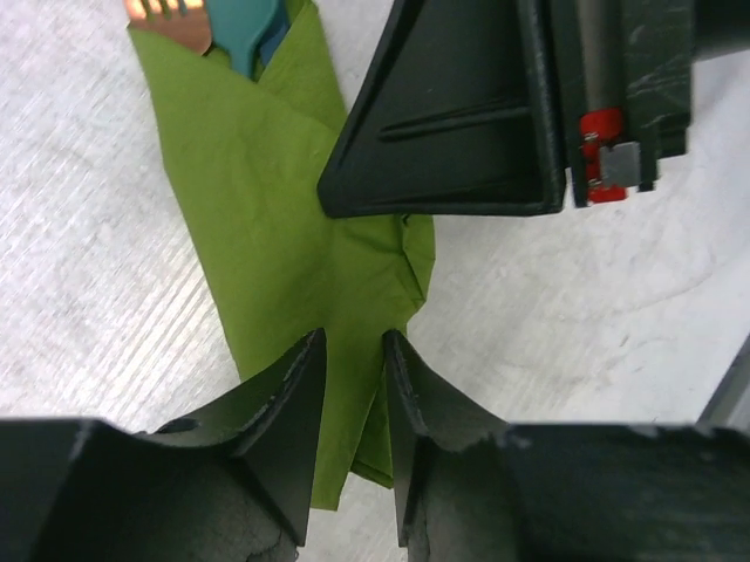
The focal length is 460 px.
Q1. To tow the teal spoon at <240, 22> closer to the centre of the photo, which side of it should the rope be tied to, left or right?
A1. Right.

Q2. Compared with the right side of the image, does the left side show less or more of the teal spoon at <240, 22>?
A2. More.

